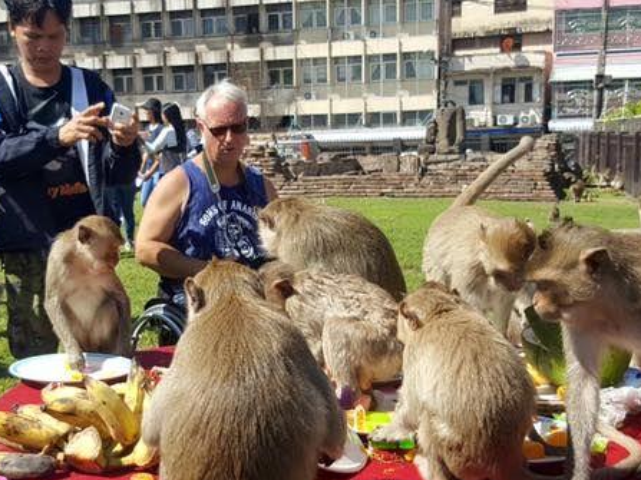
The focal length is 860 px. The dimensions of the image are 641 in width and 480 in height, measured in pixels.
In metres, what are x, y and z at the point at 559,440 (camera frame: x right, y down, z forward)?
(0.75, 0.63, 2.76)

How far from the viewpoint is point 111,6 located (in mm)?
52948

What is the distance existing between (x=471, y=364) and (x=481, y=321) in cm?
27

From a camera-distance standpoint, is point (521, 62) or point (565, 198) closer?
point (565, 198)

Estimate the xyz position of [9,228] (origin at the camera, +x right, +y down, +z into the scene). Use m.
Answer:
(-1.50, -0.06, 4.05)

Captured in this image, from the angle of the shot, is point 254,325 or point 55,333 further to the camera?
point 55,333

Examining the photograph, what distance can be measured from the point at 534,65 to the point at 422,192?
3130 centimetres

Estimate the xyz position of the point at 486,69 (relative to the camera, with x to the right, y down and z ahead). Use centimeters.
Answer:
(971, -1004, 5169)

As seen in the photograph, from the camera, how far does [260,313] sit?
233 centimetres

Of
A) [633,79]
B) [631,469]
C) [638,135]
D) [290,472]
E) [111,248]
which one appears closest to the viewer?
[290,472]

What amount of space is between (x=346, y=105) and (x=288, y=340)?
164 ft

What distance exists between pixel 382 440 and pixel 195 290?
0.75 m

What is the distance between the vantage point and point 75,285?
12.6ft

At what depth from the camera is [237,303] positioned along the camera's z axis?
2.37 meters

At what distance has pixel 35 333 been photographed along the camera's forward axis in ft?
13.9

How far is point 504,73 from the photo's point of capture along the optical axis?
170 ft

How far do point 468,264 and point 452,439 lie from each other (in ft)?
5.47

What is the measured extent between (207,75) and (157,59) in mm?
3218

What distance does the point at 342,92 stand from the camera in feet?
169

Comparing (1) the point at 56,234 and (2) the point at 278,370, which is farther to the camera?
(1) the point at 56,234

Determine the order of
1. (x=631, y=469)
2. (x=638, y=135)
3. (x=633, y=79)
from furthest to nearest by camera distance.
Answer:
(x=633, y=79)
(x=638, y=135)
(x=631, y=469)

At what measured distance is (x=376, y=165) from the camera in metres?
27.1

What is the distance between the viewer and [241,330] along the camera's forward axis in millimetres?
2202
